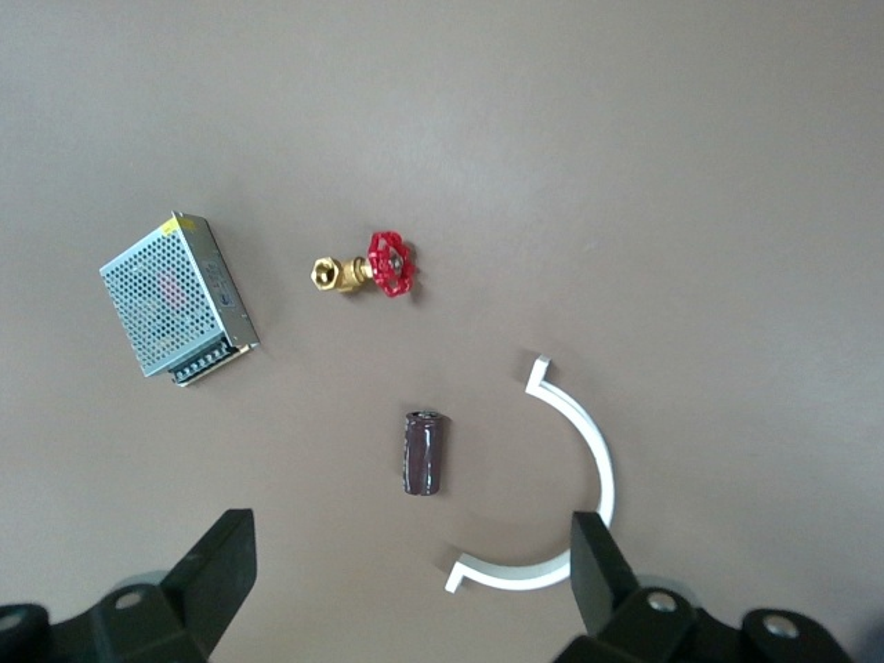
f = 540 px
<question>Does the electrolytic capacitor surpass 2 inches in width? (yes/no)</question>
<answer>No.</answer>
<question>Tell me how long the red handle is, end to end. I need it in inches.</question>
<answer>1.9</answer>
